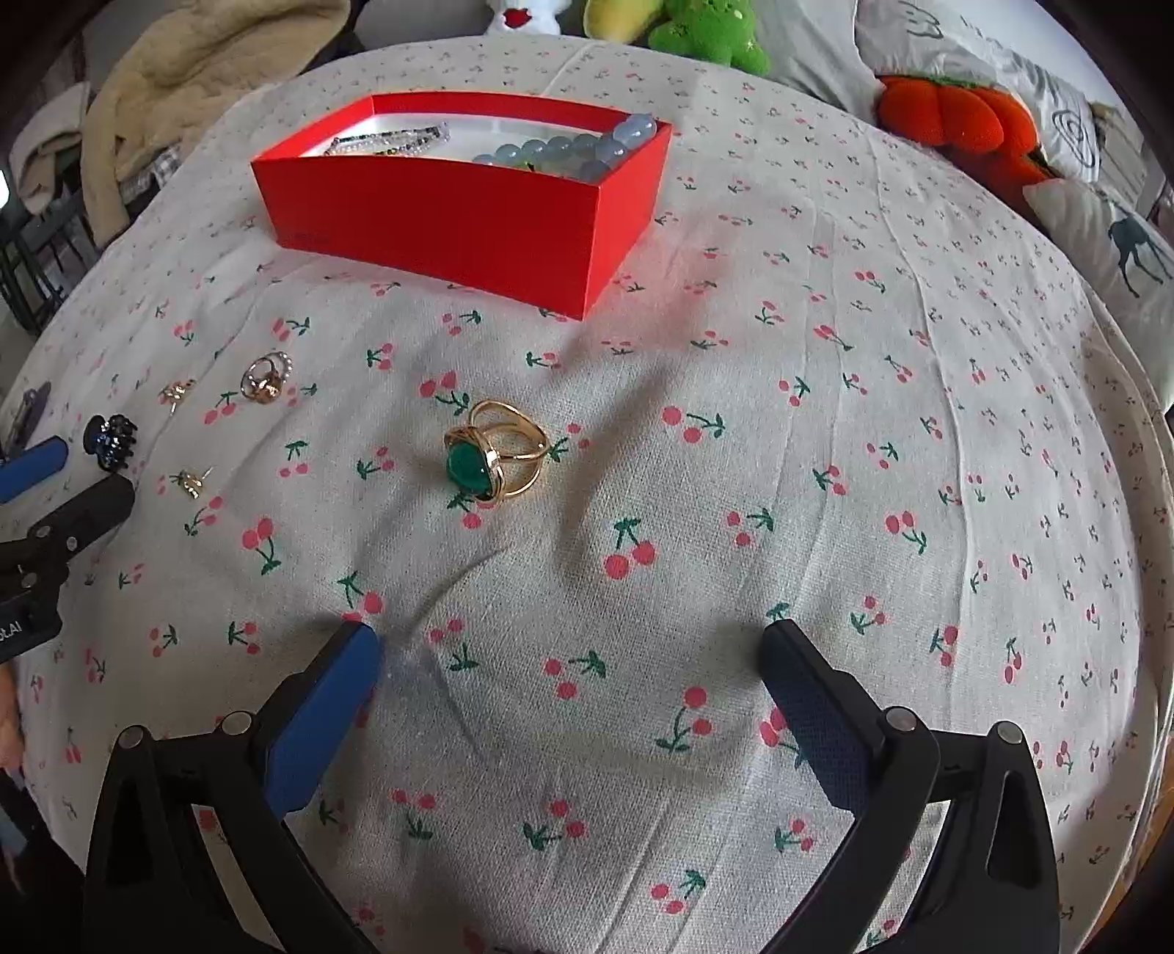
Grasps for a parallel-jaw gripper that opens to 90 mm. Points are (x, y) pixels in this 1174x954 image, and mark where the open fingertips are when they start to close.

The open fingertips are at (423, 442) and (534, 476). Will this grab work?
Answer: Yes

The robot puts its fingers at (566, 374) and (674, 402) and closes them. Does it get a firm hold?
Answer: No

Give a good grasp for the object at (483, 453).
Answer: [[414, 430], [544, 503]]

